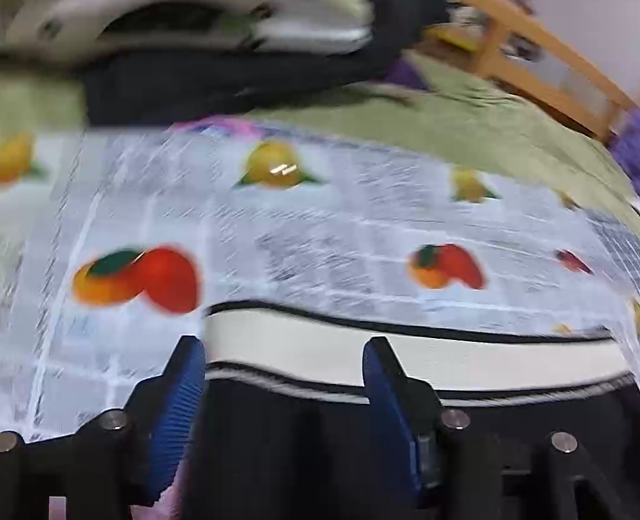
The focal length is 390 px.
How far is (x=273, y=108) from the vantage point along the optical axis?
0.437 meters

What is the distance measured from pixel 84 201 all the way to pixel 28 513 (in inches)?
9.96

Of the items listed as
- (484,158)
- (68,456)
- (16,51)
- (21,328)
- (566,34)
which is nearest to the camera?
(68,456)

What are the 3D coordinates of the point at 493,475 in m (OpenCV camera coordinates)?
(0.034, 0.041, 0.061)

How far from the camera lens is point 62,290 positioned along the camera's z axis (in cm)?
19.8

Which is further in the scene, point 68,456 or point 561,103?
point 561,103

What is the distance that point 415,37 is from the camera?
21.46 inches

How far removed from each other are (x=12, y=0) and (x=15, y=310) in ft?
1.260

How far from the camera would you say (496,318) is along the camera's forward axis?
30.3 centimetres

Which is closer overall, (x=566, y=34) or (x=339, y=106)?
(x=339, y=106)

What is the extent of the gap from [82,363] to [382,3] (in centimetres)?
59.9

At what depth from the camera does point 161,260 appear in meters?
0.239

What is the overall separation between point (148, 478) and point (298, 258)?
22.1 cm

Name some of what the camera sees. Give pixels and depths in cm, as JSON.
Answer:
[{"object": "fruit-print cloth", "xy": [140, 213], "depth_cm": 25.9}]

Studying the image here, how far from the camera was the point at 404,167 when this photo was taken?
0.426 m

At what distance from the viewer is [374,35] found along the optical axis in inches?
19.11

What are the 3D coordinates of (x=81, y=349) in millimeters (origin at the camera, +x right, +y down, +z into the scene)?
(-130, 51, 180)

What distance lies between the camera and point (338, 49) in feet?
1.496
